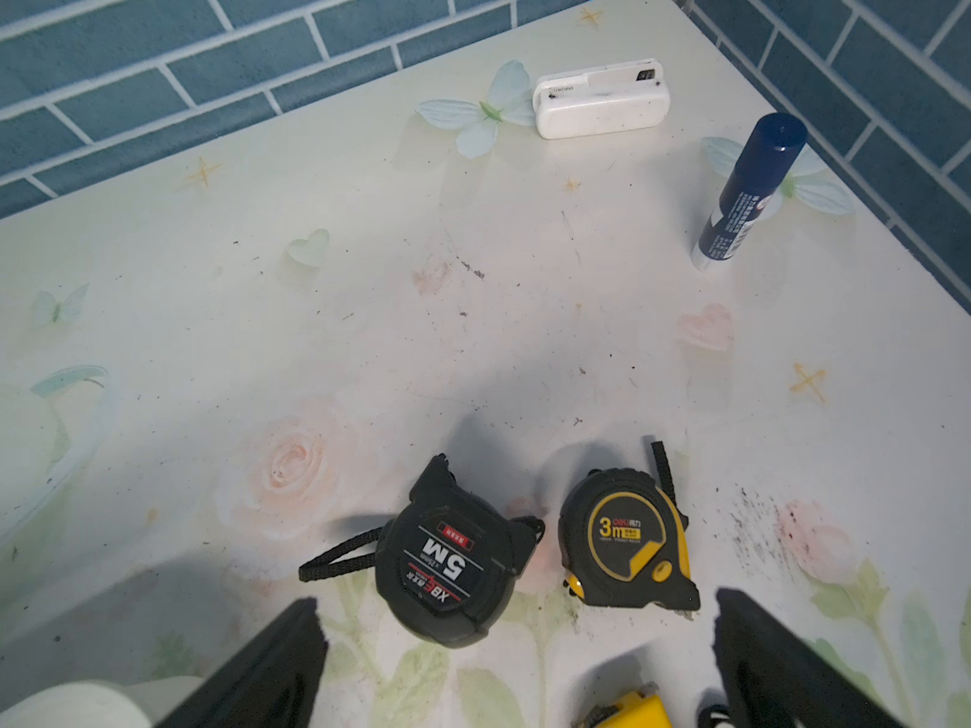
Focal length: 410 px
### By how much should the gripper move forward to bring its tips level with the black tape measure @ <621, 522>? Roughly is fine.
Roughly 9 cm ahead of the tips.

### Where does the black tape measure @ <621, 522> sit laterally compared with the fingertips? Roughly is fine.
Probably 5 cm right.

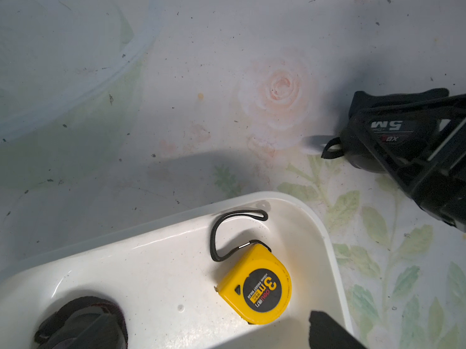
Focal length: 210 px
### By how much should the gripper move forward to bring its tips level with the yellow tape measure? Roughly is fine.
Roughly 7 cm ahead of the tips.

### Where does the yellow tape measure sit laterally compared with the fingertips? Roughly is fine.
Probably 4 cm right.

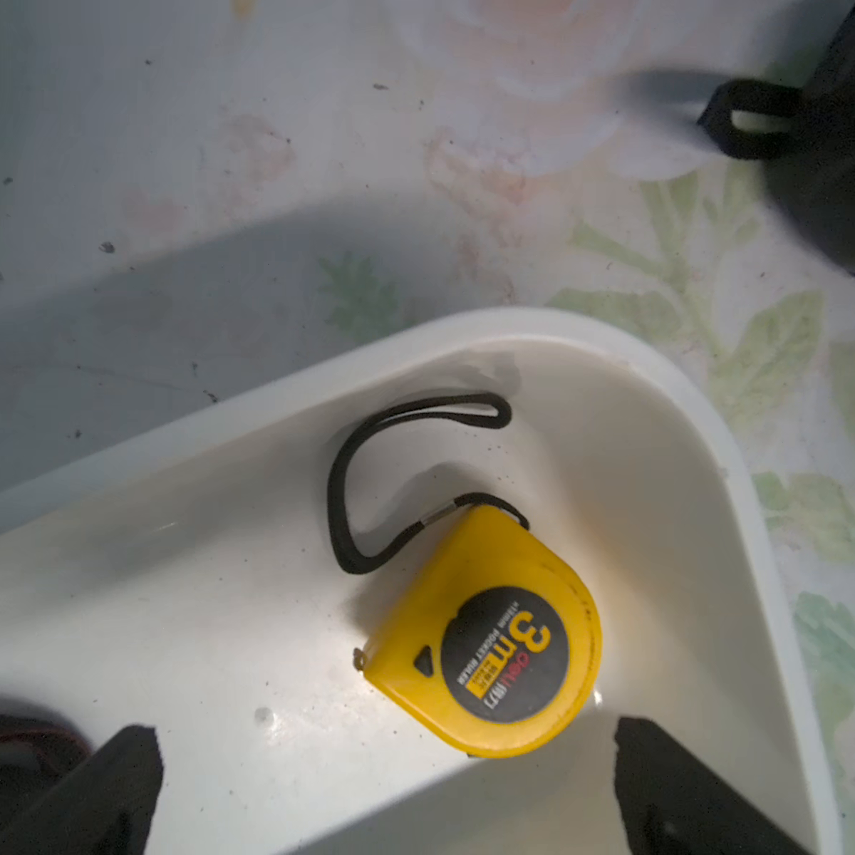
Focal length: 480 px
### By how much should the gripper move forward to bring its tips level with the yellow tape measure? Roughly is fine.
Roughly 3 cm ahead of the tips.

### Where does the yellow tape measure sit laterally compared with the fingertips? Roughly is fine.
Probably 3 cm right.

